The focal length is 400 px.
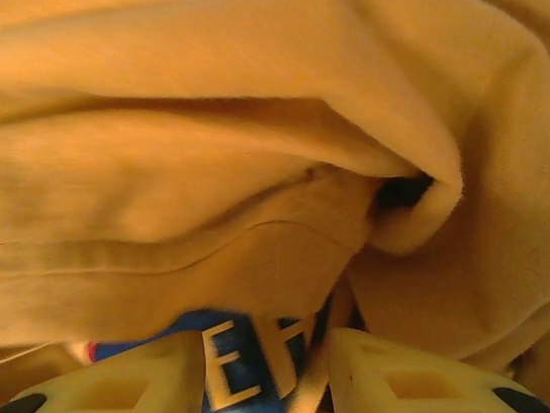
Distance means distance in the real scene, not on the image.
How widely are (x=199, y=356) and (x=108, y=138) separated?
0.051 m

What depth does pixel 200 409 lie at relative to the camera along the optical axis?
0.089 m

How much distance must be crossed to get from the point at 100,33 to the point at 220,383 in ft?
0.259

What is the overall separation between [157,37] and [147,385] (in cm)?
6.0

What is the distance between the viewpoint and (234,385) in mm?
95

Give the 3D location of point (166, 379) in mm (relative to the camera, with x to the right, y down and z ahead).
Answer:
(-19, 30, 68)

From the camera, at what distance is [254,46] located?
65 millimetres

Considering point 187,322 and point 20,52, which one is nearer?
point 20,52

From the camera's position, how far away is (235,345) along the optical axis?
0.094m

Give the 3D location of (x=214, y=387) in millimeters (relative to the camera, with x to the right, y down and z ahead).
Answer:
(-14, 43, 95)

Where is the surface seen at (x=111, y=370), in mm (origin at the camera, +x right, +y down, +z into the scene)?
(-30, 30, 72)

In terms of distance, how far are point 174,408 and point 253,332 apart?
1.20 inches

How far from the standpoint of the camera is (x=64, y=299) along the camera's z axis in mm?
78

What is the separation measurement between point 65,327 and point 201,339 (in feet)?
0.094

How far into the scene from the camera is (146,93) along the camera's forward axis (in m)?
0.068

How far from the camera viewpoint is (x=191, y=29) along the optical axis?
0.064 meters

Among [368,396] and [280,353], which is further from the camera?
[280,353]

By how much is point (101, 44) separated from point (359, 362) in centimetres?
7.2

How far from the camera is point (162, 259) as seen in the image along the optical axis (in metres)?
0.084

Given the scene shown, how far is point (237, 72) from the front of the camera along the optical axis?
66 mm
